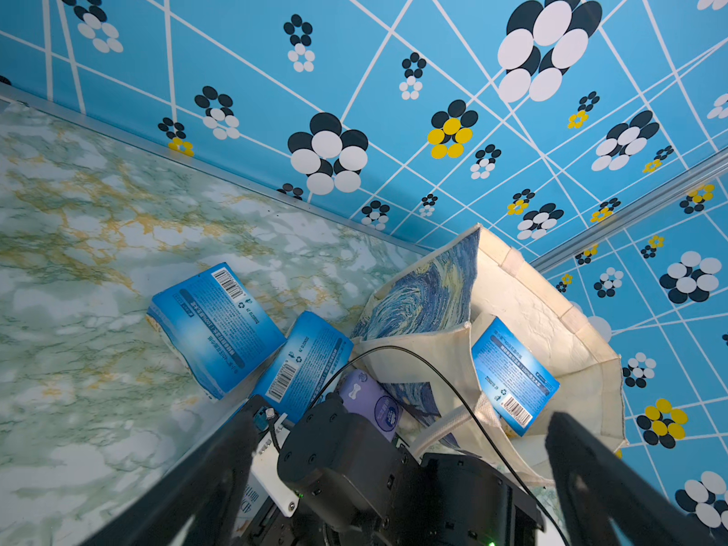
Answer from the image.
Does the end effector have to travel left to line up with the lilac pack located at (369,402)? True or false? true
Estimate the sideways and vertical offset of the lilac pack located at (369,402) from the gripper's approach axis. left 38 mm and down 298 mm
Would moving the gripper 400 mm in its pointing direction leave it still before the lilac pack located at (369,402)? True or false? false
